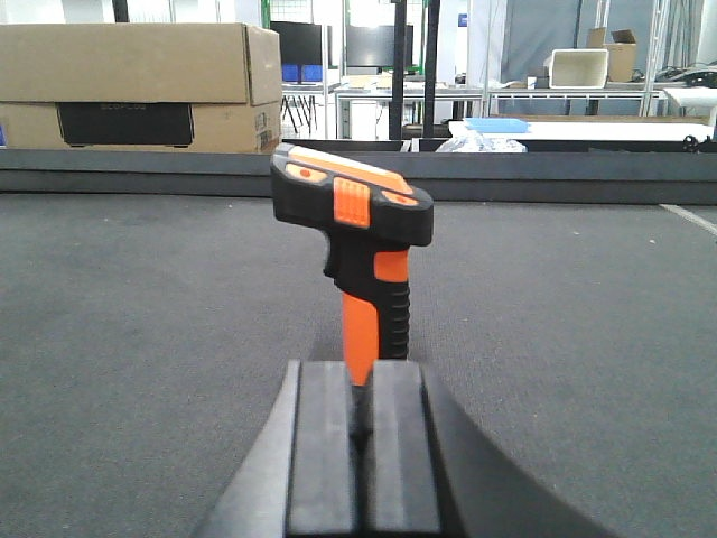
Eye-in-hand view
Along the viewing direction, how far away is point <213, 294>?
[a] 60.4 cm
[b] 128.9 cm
a
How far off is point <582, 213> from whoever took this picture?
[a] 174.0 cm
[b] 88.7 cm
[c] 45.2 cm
b
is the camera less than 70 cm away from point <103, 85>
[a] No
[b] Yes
a
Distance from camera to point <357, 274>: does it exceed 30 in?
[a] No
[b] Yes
a
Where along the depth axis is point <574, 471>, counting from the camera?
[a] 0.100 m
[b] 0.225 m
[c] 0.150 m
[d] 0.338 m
d
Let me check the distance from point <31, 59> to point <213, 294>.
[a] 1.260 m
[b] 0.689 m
b
